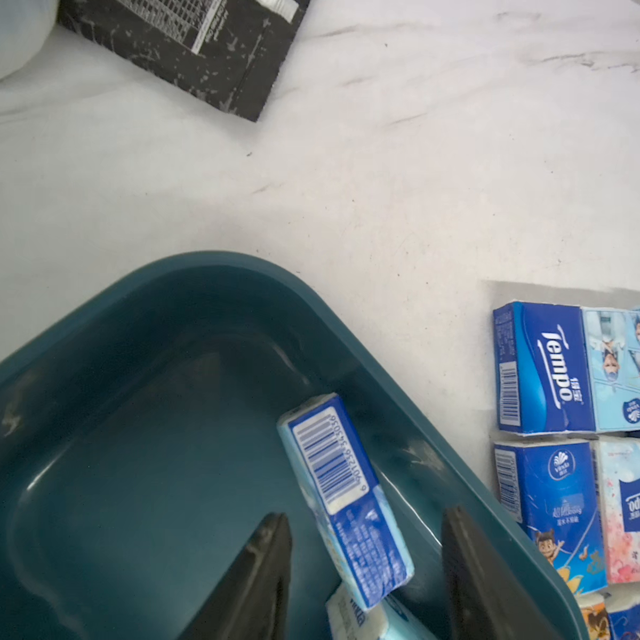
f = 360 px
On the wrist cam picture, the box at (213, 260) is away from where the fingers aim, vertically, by 48 mm up.
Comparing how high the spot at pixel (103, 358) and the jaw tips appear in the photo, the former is higher.
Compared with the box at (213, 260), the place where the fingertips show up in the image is lower.
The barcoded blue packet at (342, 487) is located 53 mm from the end effector's fingertips.
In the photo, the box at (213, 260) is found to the left of the gripper.
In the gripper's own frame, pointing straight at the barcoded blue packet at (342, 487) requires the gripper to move down.
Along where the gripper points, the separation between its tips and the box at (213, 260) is 62 mm.
